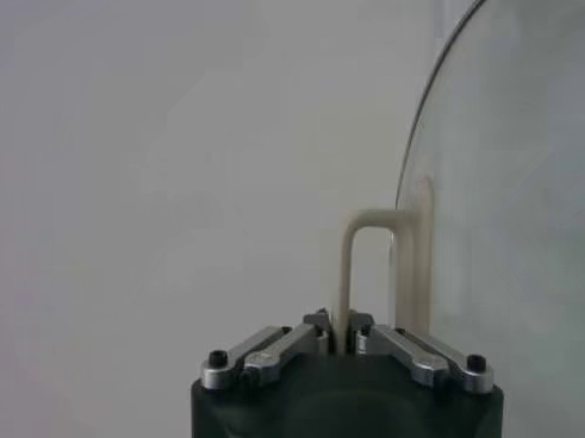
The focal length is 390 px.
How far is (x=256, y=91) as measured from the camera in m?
0.546

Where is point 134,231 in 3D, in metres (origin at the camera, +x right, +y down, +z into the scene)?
(-0.224, 0.018, 0.573)

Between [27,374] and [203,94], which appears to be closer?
[203,94]

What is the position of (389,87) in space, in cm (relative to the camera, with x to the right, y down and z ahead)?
(13.3, -18.1, 53.1)

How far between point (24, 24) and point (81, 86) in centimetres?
10.9

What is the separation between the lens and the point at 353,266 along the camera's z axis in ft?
1.814

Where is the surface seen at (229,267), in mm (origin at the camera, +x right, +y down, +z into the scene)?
(-89, 69, 566)

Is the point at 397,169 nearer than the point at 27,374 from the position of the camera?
Yes

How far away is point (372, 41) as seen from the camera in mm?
529

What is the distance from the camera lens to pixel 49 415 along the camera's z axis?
1.974ft

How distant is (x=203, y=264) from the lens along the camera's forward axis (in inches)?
22.38

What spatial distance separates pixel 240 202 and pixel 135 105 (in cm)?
19.8

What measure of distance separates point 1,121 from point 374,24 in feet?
1.752

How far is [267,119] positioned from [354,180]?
14.7cm

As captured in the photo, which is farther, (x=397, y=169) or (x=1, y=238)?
(x=1, y=238)

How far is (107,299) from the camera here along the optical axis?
583mm

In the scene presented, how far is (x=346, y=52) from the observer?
53.3 centimetres

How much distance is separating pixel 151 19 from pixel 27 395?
571mm

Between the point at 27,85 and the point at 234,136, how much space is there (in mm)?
293

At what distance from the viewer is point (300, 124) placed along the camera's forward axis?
54.4cm

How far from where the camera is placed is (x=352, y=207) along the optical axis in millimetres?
546
